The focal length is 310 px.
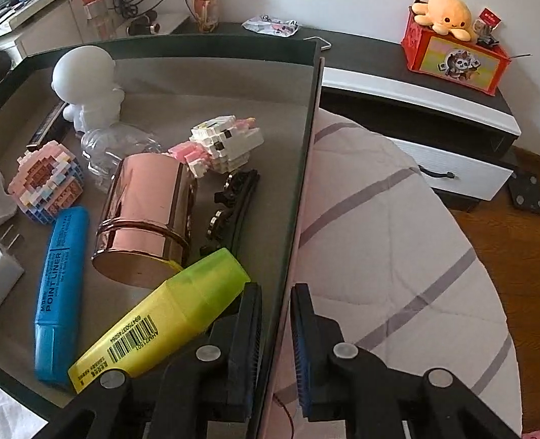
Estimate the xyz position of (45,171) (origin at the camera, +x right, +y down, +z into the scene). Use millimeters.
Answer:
(-143, -30, 160)

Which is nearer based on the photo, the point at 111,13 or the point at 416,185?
the point at 416,185

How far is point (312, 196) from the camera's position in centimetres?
17.7

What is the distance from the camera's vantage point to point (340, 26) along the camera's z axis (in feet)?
3.058

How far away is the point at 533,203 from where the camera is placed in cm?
102.0

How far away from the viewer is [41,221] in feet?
0.524

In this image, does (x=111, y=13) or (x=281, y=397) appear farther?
(x=111, y=13)

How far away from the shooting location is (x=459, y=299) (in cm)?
14.3

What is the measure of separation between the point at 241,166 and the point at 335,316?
103mm

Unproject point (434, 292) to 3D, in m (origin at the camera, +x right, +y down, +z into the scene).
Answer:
(0.087, 0.039, 0.146)

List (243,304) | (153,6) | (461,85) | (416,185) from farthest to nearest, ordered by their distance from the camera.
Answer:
(153,6)
(461,85)
(416,185)
(243,304)

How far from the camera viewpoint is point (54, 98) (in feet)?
0.771

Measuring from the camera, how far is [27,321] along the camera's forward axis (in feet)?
0.439

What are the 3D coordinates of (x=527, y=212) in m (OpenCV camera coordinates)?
(1.119, -0.028, 1.018)

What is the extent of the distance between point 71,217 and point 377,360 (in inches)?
6.78

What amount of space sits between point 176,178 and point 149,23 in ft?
3.449

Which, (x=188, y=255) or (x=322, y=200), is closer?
(x=188, y=255)

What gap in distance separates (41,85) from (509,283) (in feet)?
4.273

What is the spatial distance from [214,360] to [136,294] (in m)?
0.087

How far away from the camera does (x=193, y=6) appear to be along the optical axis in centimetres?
86.4

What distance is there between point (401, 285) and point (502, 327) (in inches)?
2.85

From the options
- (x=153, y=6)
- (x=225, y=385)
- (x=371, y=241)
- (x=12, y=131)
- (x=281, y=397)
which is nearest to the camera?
(x=225, y=385)

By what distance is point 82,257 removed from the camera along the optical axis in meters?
0.151
